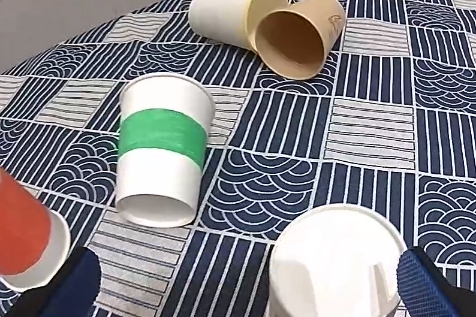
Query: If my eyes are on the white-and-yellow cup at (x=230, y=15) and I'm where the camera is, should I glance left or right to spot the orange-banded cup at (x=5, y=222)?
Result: left
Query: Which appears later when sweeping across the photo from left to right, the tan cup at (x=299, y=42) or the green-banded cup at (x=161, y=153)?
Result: the tan cup
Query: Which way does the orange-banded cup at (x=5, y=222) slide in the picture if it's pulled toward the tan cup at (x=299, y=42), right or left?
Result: right
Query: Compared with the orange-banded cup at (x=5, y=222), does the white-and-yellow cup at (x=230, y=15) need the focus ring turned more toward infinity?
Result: yes
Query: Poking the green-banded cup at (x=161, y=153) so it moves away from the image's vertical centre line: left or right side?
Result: right
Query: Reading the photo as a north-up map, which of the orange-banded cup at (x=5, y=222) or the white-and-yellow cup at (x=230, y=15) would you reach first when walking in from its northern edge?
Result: the white-and-yellow cup
